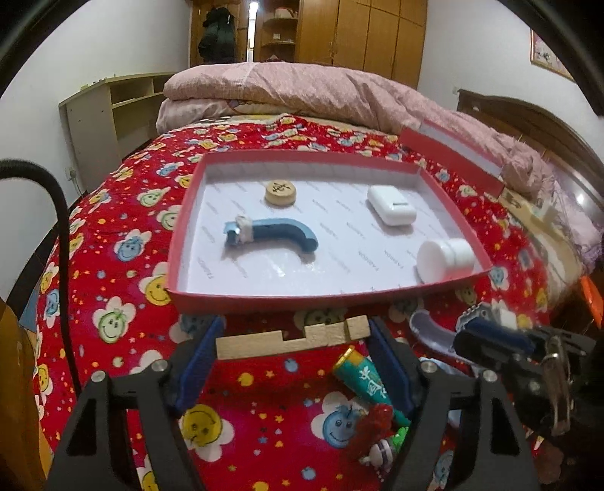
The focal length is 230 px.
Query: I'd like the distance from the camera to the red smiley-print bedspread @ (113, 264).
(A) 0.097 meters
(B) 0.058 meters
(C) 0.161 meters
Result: (C) 0.161 meters
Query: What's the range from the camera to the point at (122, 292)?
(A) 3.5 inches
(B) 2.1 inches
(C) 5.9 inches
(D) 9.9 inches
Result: (C) 5.9 inches
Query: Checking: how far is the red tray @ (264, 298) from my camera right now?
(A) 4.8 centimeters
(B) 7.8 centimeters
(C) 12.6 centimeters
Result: (C) 12.6 centimeters
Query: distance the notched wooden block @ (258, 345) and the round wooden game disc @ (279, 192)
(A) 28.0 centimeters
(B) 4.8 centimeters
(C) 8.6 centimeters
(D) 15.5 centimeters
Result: (D) 15.5 centimeters
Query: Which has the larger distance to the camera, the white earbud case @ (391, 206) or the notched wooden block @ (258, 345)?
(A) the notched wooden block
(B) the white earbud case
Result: (B) the white earbud case
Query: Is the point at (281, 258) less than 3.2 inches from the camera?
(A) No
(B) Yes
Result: (A) No
